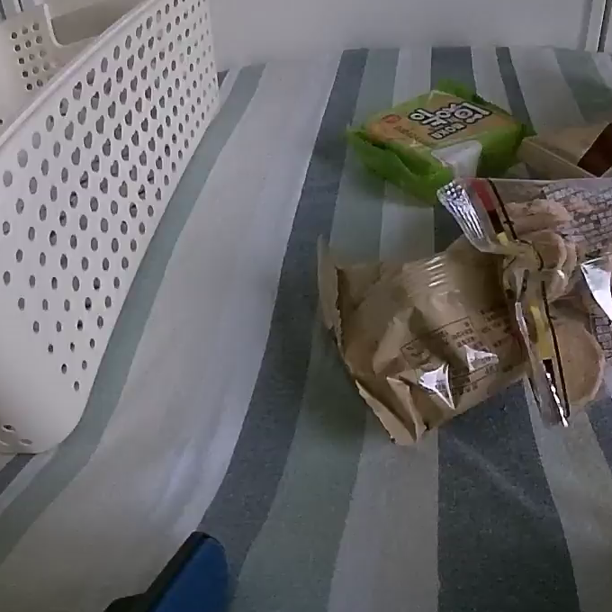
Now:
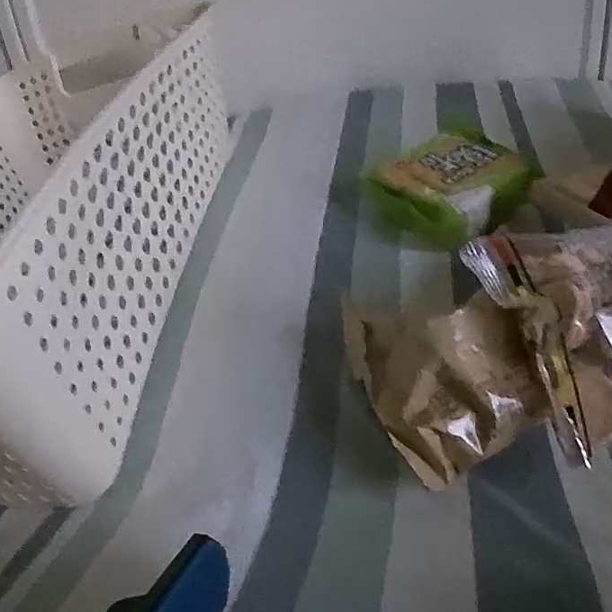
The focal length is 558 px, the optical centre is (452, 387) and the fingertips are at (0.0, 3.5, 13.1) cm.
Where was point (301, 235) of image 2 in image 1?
[282, 187]
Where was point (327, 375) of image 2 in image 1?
[299, 326]
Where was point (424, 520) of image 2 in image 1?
[389, 476]
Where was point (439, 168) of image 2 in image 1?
[428, 123]
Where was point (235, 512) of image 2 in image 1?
[195, 460]
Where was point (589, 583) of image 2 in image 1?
[561, 549]
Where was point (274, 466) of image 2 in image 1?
[238, 414]
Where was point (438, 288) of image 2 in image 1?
[420, 242]
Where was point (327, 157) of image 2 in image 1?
[315, 112]
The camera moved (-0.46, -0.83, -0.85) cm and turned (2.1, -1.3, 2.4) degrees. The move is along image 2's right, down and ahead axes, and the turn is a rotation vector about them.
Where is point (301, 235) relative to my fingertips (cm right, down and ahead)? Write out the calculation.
Match in image 1: (282, 187)
Lens distortion: too large to triangulate
Estimated depth ≈ 24.7 cm
Right of the camera ≈ -7.1 cm
Down from the camera ≈ -7.1 cm
From the fingertips = (right, down, depth) - fingertips = (-7.1, -7.1, 24.7) - (0.0, 3.5, 13.1) = (-7.1, -10.6, 11.6) cm
Between the fingers? no
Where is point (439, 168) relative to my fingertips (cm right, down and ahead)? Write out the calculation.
Match in image 1: (428, 123)
Lens distortion: too large to triangulate
Estimated depth ≈ 25.5 cm
Right of the camera ≈ -0.6 cm
Down from the camera ≈ -10.6 cm
From the fingertips = (right, down, depth) - fingertips = (-0.6, -10.6, 25.5) - (0.0, 3.5, 13.1) = (-0.6, -14.1, 12.4) cm
Between the fingers? no
